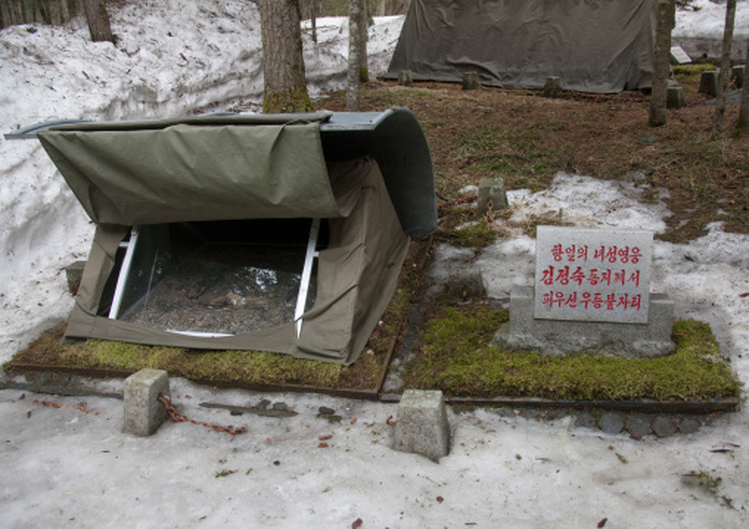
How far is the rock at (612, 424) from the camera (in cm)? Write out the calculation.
Edges: (598, 423), (624, 423)
Real size ~ 18.0 cm
Size in the image = 624 - 598 = 26 px
Focal length ~ 600 px
Distance from the camera = focal length * real size / size in the image = 600 * 18.0 / 26 = 415.4 cm
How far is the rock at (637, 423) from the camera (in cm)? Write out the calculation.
Edges: (625, 425), (650, 425)
Real size ~ 17.5 cm
Size in the image = 650 - 625 = 25 px
Distance from the camera = focal length * real size / size in the image = 600 * 17.5 / 25 = 420.0 cm
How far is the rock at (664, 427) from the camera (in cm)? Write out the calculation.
Edges: (651, 426), (677, 426)
Real size ~ 17.5 cm
Size in the image = 677 - 651 = 26 px
Distance from the camera = focal length * real size / size in the image = 600 * 17.5 / 26 = 403.8 cm
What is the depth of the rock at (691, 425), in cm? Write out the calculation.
Edges: (678, 425), (701, 425)
Real size ~ 15.1 cm
Size in the image = 701 - 678 = 23 px
Distance from the camera = focal length * real size / size in the image = 600 * 15.1 / 23 = 393.9 cm
